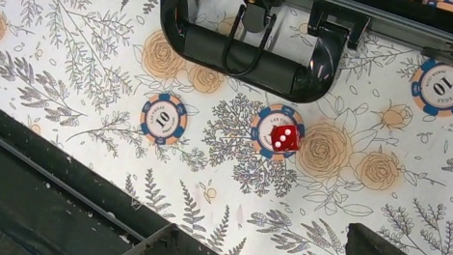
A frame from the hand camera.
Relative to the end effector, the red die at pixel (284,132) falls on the right.
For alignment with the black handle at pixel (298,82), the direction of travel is right.
